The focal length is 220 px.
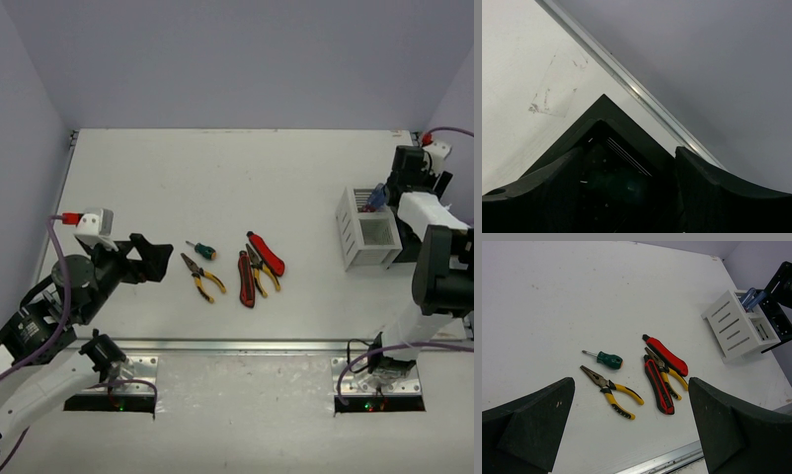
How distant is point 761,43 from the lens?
0.596ft

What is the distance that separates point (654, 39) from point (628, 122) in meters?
0.149

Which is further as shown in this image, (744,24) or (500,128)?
(500,128)

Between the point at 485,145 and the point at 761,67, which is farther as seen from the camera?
the point at 485,145

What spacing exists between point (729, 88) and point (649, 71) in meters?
0.118

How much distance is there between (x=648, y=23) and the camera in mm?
251

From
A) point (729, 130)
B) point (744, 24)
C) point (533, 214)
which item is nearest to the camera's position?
point (533, 214)

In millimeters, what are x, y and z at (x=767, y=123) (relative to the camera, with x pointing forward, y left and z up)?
(236, -142, -7)

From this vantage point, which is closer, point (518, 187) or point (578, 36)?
point (518, 187)

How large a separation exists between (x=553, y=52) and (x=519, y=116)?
96mm

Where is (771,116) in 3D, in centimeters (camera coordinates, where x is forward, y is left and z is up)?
(22.6, -14.0, 0.0)

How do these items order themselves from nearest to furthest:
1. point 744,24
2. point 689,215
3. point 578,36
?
point 689,215 → point 744,24 → point 578,36

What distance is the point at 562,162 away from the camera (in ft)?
0.367

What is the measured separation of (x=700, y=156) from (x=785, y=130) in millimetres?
126

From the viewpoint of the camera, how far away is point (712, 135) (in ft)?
1.040

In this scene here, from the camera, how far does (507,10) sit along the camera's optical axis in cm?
28.1

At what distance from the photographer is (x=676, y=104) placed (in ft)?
1.067

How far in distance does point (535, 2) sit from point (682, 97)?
244 millimetres

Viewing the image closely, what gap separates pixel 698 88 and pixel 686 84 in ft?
0.053

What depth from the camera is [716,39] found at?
0.208m

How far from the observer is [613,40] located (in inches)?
12.59

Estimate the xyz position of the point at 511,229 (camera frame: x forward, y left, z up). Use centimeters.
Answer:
(6.0, 3.6, -3.2)

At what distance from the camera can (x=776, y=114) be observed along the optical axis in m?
0.221
